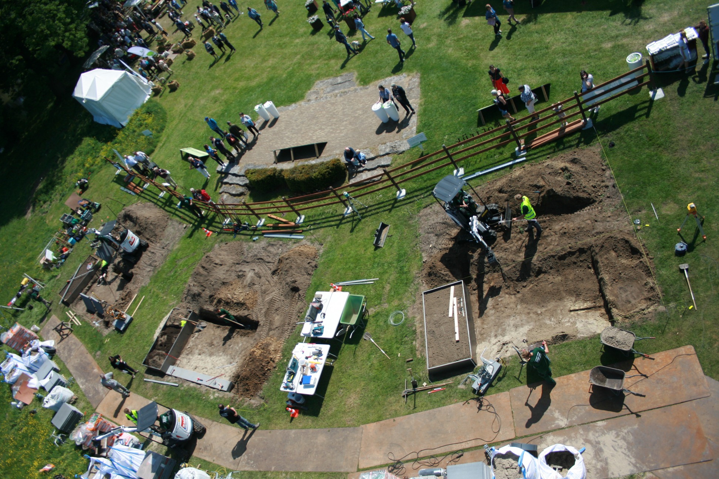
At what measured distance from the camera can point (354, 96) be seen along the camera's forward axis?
2353 cm

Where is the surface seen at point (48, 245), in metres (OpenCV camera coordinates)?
(-19.33, 0.36, 27.36)

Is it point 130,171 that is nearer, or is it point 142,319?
point 142,319

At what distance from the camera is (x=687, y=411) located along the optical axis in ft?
32.8

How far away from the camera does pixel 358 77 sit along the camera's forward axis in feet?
79.3

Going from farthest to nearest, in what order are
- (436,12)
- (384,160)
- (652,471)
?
(436,12) → (384,160) → (652,471)

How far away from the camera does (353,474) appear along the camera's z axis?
13.2m

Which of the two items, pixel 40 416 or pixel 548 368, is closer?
pixel 548 368

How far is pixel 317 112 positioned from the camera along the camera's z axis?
24312mm

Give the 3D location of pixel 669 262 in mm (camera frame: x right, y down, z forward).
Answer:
(8243, 615, 11711)

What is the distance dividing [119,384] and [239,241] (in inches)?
317

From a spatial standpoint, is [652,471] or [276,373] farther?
[276,373]

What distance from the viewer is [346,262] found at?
17672 millimetres

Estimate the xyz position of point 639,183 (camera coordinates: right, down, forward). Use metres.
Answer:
(8.39, -1.69, 13.20)

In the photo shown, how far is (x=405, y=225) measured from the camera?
56.3ft

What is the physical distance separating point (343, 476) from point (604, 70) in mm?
16708

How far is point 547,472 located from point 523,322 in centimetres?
446

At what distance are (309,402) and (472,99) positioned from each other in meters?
13.8

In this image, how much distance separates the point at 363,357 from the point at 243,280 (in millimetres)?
7367

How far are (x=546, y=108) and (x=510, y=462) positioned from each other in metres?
11.4

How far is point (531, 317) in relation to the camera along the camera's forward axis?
1300 cm

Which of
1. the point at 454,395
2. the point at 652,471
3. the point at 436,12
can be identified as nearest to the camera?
the point at 652,471

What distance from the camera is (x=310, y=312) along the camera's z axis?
52.4 ft
